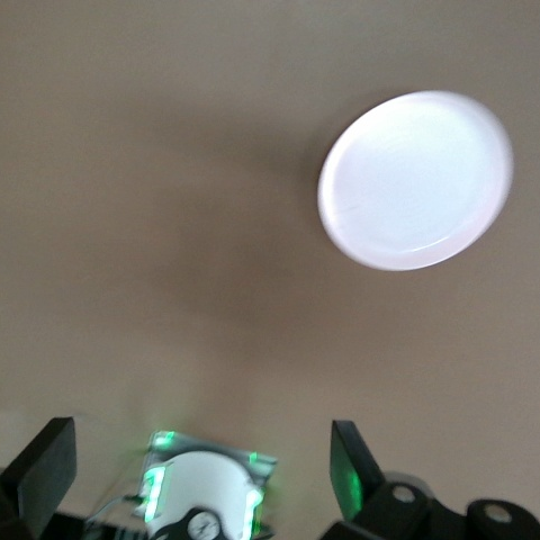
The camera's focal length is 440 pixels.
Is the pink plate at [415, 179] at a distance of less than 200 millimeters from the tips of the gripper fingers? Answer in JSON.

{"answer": false}

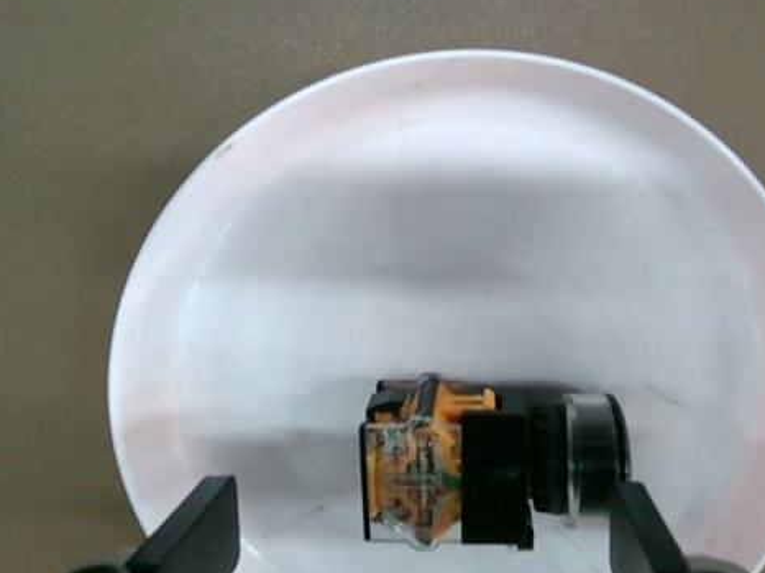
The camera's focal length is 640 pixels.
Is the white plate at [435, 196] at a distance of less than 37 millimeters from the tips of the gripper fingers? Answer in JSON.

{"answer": false}

